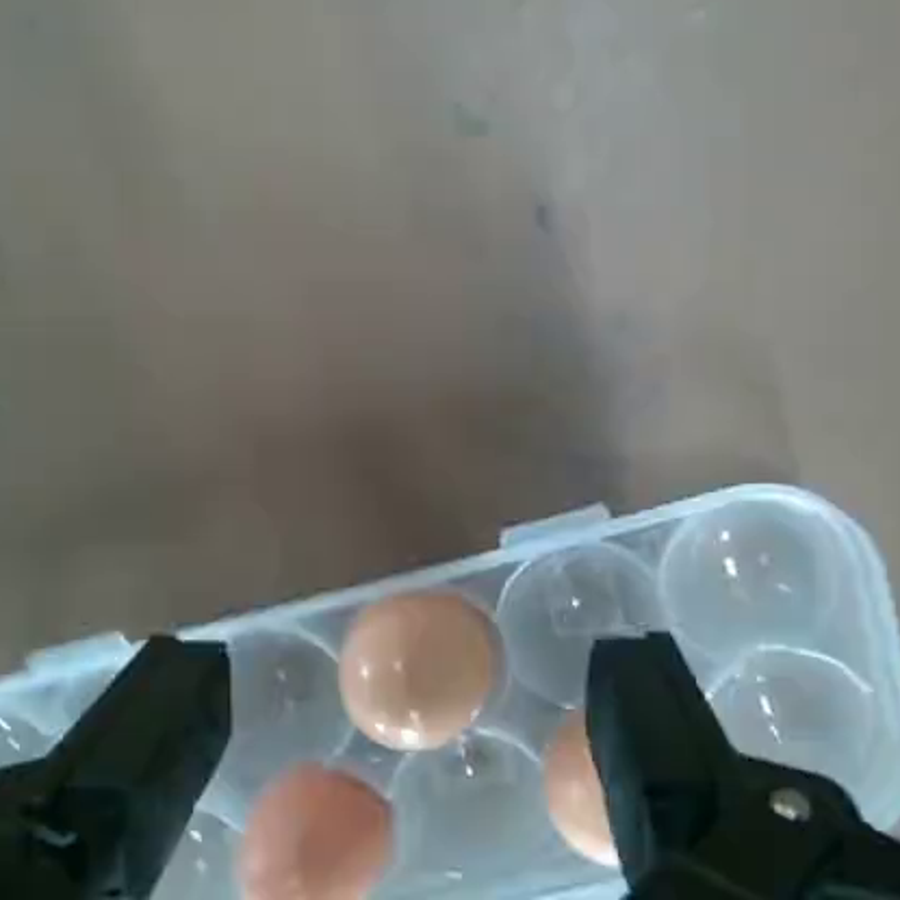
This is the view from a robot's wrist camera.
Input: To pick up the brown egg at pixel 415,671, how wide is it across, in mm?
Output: Close to 42 millimeters.
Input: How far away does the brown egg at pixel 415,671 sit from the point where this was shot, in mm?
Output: Close to 222 millimeters.
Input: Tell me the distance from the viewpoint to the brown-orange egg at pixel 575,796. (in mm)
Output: Looks like 230 millimeters.
